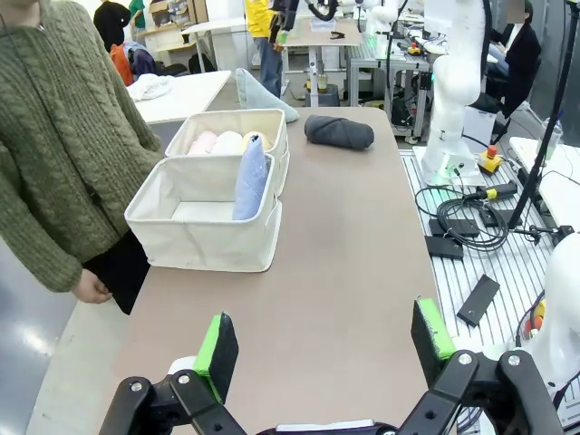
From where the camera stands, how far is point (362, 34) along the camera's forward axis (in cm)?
274.1

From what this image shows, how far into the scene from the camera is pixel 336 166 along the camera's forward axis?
0.890m

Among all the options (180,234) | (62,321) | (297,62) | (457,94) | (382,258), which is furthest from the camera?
(297,62)

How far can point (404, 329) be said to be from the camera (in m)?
0.531

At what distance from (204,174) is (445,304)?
0.660 m

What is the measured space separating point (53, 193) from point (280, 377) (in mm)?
577

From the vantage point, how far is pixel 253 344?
0.536m

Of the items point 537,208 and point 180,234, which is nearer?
point 180,234

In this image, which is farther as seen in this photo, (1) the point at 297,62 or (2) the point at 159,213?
(1) the point at 297,62

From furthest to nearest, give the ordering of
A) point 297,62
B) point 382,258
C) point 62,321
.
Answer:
1. point 297,62
2. point 62,321
3. point 382,258

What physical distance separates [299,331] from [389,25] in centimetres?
297.3

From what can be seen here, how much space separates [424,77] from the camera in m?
2.320

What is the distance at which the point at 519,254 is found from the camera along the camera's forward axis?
780 mm

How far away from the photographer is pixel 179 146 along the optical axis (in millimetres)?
834

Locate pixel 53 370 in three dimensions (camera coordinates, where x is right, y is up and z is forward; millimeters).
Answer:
(-1265, -805, 1311)

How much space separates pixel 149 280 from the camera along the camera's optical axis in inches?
25.43

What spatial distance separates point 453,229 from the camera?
0.843m

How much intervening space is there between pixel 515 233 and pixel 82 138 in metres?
1.126

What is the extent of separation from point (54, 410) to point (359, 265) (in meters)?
1.651

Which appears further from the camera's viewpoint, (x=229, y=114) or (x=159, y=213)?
(x=229, y=114)

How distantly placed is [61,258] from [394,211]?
2.450ft

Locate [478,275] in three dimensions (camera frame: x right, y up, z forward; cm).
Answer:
(50.1, -14.3, 75.8)

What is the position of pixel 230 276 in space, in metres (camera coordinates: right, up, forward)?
(-0.115, -0.113, 0.646)
